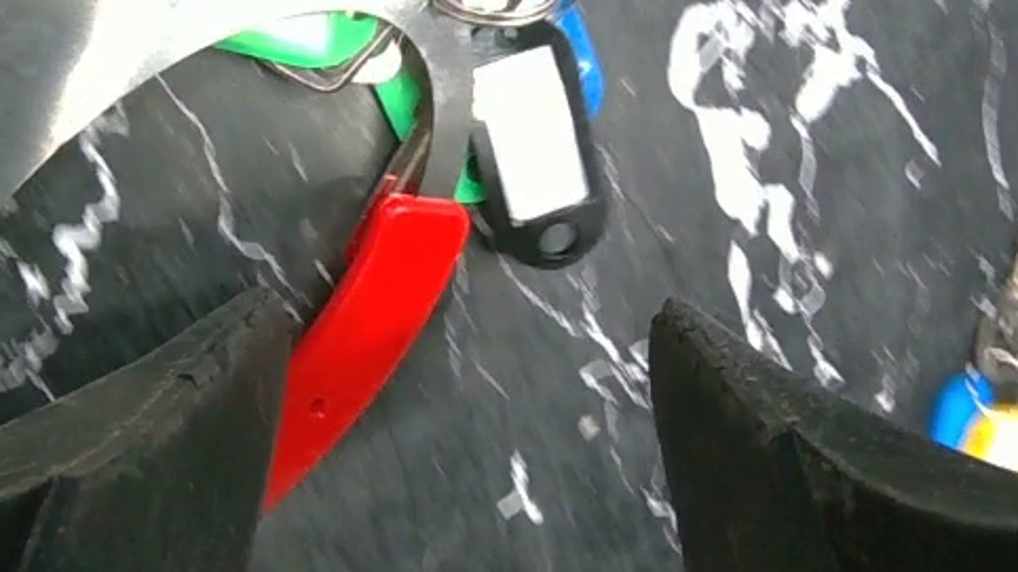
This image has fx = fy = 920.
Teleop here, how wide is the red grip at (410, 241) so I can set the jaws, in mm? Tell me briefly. In reality, the red grip at (410, 241) is 17 millimetres wide.
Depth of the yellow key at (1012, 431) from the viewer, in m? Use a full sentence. Relative to the camera, the yellow key at (1012, 431) sits at a depth of 0.267 metres.
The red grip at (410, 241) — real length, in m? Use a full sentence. The longest measurement of the red grip at (410, 241) is around 0.061 metres.
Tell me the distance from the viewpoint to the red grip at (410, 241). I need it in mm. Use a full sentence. In this image, the depth of the red grip at (410, 241) is roughly 152 millimetres.
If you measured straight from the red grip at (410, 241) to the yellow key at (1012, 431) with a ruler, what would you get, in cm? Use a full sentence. The vector from the red grip at (410, 241) to the yellow key at (1012, 431) has a length of 21.3 centimetres.
